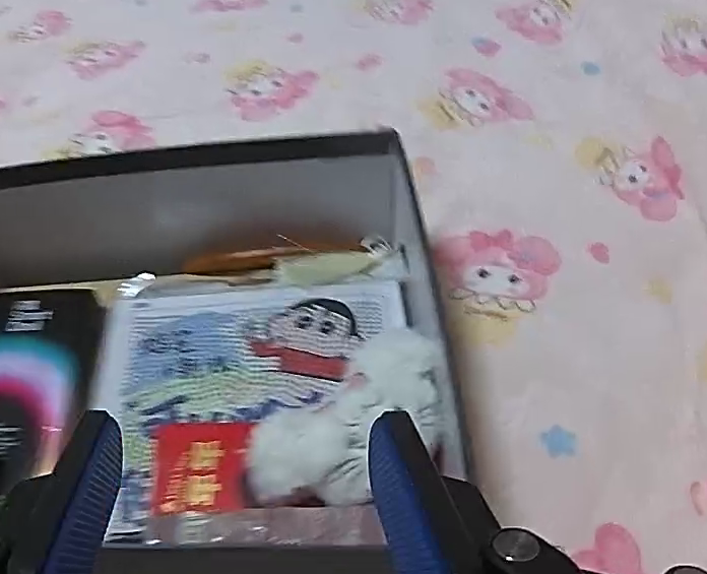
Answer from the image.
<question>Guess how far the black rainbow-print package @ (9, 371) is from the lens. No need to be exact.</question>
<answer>32 centimetres.</answer>
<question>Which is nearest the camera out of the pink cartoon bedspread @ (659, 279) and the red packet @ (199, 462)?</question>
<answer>The red packet.</answer>
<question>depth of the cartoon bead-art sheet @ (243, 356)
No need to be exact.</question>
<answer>33 centimetres.</answer>
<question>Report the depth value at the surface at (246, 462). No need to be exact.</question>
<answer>29 centimetres.</answer>
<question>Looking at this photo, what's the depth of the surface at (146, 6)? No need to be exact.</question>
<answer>68 centimetres.</answer>
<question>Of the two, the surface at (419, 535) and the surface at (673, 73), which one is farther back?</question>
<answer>The surface at (673, 73).</answer>
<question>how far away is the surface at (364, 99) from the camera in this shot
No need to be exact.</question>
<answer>53 centimetres.</answer>
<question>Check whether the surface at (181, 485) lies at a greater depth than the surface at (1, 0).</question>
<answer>No.</answer>
